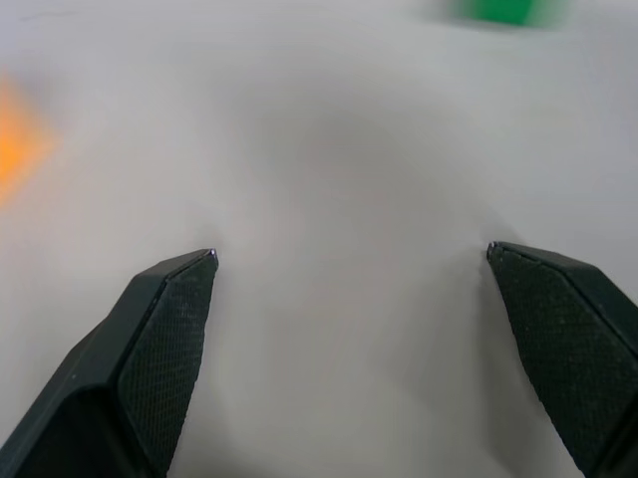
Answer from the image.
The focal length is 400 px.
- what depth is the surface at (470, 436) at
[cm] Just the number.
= 7.9
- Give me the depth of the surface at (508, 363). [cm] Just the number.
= 8.7
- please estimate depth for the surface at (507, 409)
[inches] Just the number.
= 3.2
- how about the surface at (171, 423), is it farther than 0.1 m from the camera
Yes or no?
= no
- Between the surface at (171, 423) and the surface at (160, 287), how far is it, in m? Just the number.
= 0.024
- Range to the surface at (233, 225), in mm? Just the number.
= 107
